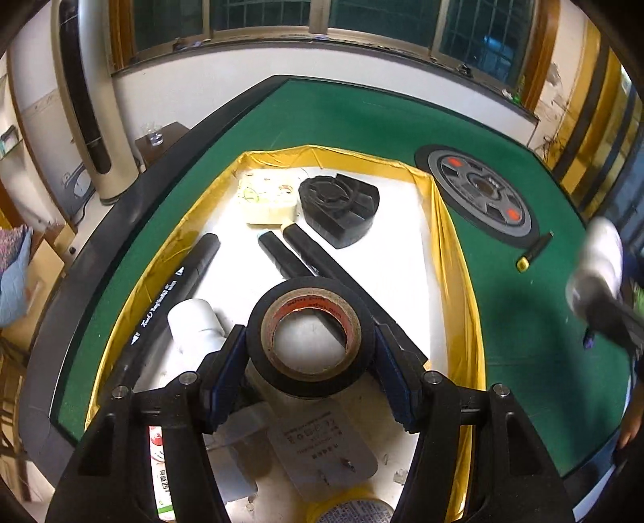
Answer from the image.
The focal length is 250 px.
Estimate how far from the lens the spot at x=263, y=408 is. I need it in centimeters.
9.5 cm.
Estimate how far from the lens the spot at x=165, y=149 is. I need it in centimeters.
77.9 cm.
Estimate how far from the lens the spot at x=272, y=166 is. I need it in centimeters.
21.0 cm.
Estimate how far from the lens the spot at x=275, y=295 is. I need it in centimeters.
11.8 cm.
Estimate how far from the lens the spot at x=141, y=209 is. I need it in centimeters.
19.1 cm.
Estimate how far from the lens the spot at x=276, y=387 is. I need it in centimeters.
9.3 cm.
